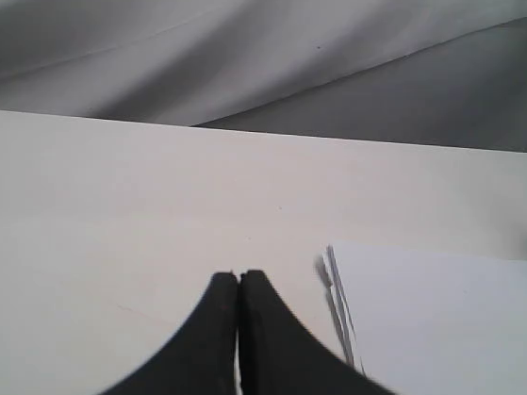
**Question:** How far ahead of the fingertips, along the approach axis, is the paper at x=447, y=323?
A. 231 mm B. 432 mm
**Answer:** A

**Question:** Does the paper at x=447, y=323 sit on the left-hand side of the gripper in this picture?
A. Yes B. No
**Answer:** B

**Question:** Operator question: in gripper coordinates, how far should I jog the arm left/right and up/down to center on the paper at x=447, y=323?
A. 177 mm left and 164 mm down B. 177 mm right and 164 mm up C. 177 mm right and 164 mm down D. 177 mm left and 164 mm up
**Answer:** C

